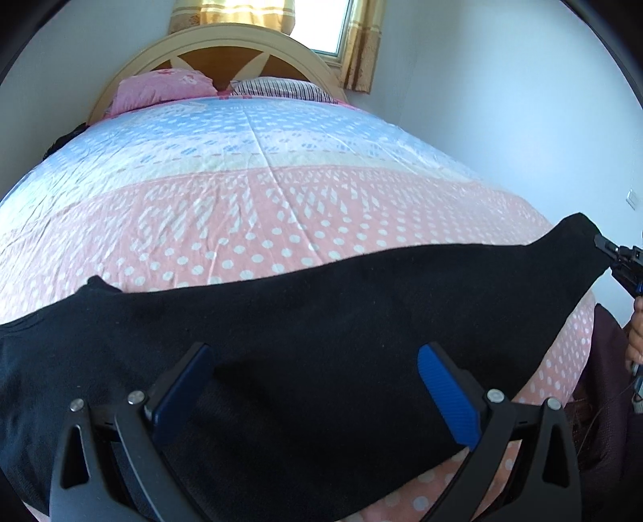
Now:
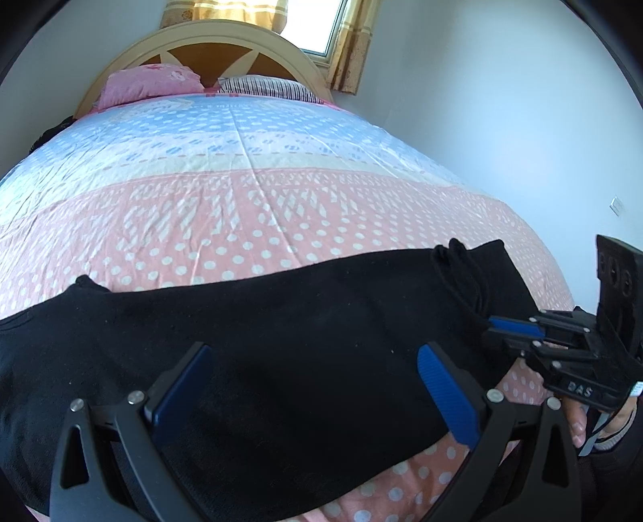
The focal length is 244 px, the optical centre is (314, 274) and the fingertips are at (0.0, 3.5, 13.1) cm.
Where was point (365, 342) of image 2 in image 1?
[390, 341]
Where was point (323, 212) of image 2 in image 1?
[344, 209]
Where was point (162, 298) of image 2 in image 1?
[174, 299]
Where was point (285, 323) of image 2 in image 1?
[306, 321]
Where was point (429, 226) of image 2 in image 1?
[452, 222]
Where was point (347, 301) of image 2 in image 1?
[372, 300]
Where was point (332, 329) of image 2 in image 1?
[356, 328]
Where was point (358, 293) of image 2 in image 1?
[383, 290]
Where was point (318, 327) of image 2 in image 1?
[342, 326]
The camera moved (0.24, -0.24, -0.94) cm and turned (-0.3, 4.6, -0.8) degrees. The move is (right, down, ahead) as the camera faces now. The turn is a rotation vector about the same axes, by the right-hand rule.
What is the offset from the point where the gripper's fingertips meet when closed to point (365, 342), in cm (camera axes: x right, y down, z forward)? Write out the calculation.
In image 1: (390, 341)
Lens distortion: small
With the camera's turn undone = (390, 341) rotated by (0.3, -4.6, 0.8) degrees = (368, 339)
Disparity in x = 368 - 365 = 3 px, too small to triangulate
Depth ≈ 15.4 cm
Right of the camera ≈ 3.3 cm
Down from the camera ≈ 4.5 cm
Offset = (right, down, depth) - fingertips = (3.3, 4.5, 15.4) - (0.0, 3.5, 13.1) = (3.3, 1.0, 2.3) cm
Is that point where the fingertips would close? no
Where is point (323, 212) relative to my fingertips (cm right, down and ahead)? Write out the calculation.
In image 1: (344, 209)
Lens distortion: small
With the camera's turn undone = (344, 209) rotated by (0.3, -4.6, 0.8) degrees = (325, 208)
Disparity in y = 208 - 212 = -4 px, too small to triangulate
Depth ≈ 27.4 cm
Right of the camera = (x - centre x) × depth / focal length = (323 - 314) × 27.4 / 244 = 1.0 cm
Down from the camera = (y - centre y) × depth / focal length = (212 - 274) × 27.4 / 244 = -7.0 cm
Offset = (right, down, depth) - fingertips = (1.0, -7.0, 27.4) - (0.0, 3.5, 13.1) = (1.0, -10.5, 14.3) cm
Is that point where the fingertips would close? no
